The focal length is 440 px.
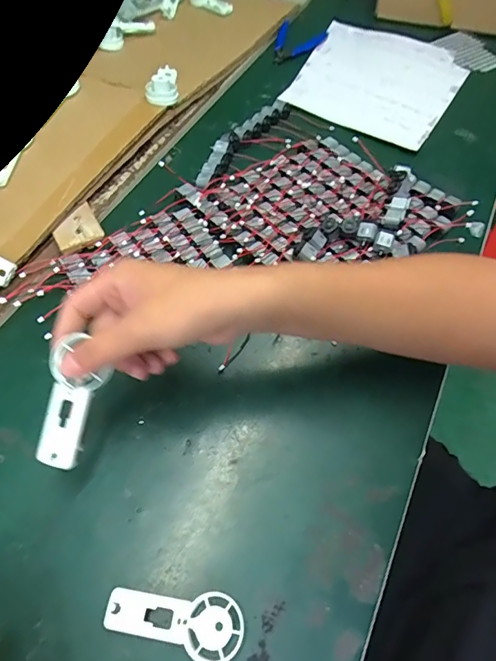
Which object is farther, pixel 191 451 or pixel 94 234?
pixel 94 234

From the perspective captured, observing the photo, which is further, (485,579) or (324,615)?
(485,579)

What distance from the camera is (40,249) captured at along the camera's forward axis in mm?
461

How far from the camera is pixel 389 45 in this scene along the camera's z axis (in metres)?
0.692

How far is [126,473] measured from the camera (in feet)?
1.171

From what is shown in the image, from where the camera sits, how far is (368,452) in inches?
15.01

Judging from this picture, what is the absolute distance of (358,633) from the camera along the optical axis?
0.309 m

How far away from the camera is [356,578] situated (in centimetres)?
32.9

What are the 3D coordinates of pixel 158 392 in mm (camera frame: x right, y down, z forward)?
(-80, 55, 390)

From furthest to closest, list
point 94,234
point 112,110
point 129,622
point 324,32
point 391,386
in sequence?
point 324,32, point 112,110, point 94,234, point 391,386, point 129,622

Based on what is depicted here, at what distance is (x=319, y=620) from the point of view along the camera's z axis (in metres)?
0.314

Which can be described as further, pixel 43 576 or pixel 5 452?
pixel 5 452

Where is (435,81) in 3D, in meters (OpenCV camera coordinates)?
(0.282, -0.374, 0.659)

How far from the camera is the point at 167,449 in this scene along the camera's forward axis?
36.9cm

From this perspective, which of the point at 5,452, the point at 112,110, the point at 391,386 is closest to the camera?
the point at 5,452

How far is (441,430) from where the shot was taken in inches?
43.74

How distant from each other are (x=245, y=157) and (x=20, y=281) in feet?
0.990

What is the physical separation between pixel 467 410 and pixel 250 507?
0.888 m

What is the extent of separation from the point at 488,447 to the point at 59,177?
1.094 meters

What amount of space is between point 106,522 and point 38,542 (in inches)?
1.96

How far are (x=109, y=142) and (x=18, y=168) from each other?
10.7cm

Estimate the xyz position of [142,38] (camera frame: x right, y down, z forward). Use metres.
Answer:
(-0.161, -0.447, 0.671)

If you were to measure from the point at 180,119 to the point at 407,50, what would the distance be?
0.384 meters
